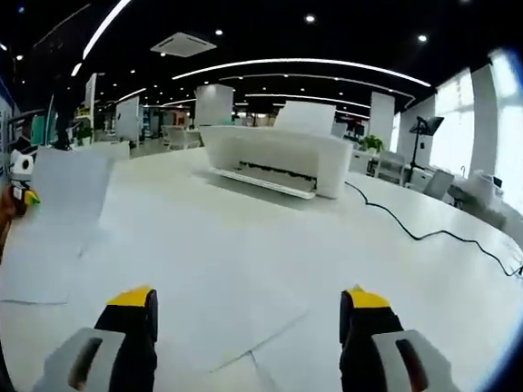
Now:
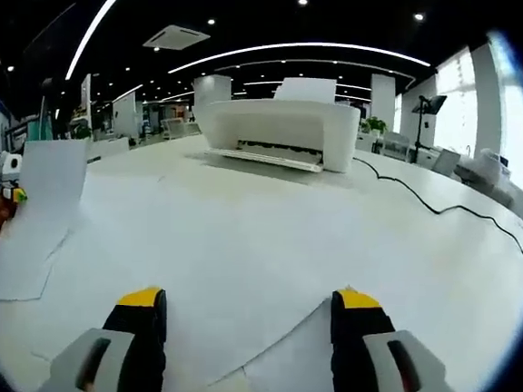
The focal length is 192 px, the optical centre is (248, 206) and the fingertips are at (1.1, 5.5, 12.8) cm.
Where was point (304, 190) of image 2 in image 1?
[298, 215]
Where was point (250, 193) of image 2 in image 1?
[250, 217]
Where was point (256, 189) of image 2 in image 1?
[255, 213]
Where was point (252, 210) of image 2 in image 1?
[253, 234]
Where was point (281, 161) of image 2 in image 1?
[278, 187]
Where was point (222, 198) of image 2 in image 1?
[227, 221]
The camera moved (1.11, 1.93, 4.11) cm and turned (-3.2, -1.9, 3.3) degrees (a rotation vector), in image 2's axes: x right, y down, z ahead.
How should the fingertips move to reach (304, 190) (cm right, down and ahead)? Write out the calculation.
Match in image 1: (298, 215)
Lens distortion: too large to triangulate
Depth ≈ 29.6 cm
Right of the camera ≈ 8.9 cm
Down from the camera ≈ -2.6 cm
Offset = (right, down, depth) - fingertips = (8.9, -2.6, 29.6) - (1.1, 5.5, 12.8) = (7.8, -8.1, 16.8) cm
Would closing now pinch that exact spot? no
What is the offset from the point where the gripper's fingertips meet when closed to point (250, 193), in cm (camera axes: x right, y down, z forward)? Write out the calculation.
Match in image 1: (250, 217)
Lens distortion: small
Without the rotation = (250, 217) rotated by (3.2, 1.9, -3.3) degrees = (257, 206)
Disparity in y = 206 - 193 = 13 px
Pixels from centre = 206 - 206 = 0 px
Depth = (focal length × move down - pixels from centre × move ahead) / disparity = (192 × 1.93 - 0 × 4.11) / 13 = (370.56 - 0) / 13 = 370.56 / 13 = 28.5 cm
Right of the camera = (x - centre x) × depth / focal length = (250 - 248) × 28.5 / 192 = 0.3 cm
Down from the camera = (y - centre y) × depth / focal length = (193 - 206) × 28.5 / 192 = -1.9 cm
Offset = (right, down, depth) - fingertips = (0.3, -1.9, 28.5) - (1.1, 5.5, 12.8) = (-0.8, -7.4, 15.7) cm
Would closing now pinch that exact spot? no
